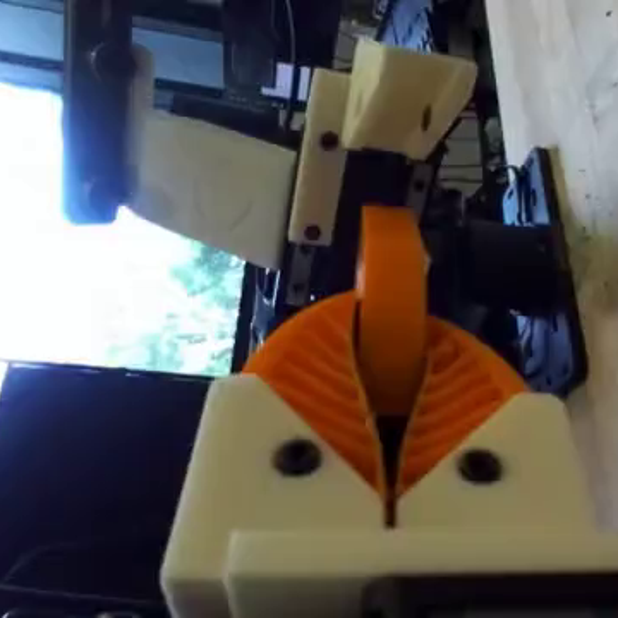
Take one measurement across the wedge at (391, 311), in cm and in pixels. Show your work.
Physical size ≈ 2.0 cm
Edges: (357, 311), (426, 311)
Size in the image = 426 - 357 = 69 px
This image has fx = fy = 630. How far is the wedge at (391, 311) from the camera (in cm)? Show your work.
Distance = focal length × physical size / size in the image = 630 × 2.0 / 69 = 18.3 cm
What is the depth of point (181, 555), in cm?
12.5
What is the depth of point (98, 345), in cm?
259.5
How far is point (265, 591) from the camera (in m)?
0.111
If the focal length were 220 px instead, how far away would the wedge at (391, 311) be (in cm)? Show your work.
Distance = focal length × physical size / size in the image = 220 × 2.0 / 69 = 6.4 cm
